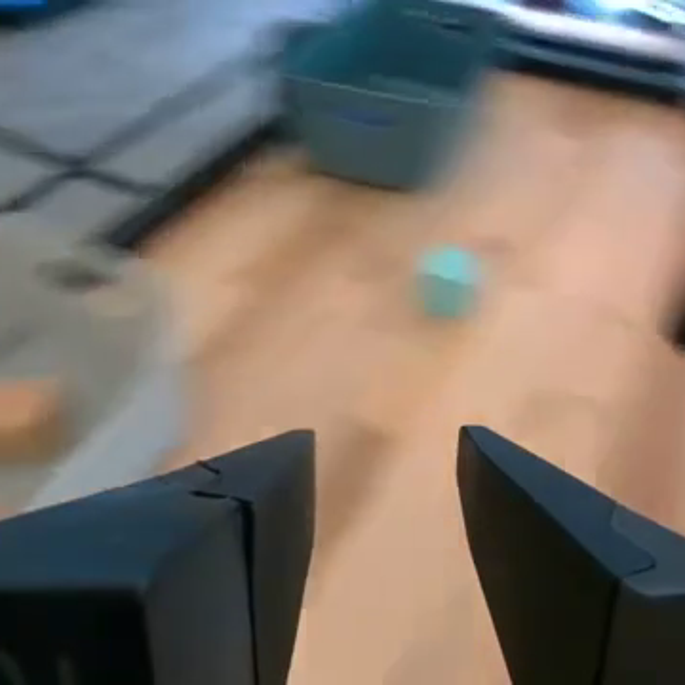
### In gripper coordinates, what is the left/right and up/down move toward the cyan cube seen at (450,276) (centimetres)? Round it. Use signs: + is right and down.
+6, +3

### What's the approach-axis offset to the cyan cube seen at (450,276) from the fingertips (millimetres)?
256

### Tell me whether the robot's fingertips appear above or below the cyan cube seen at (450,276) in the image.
below

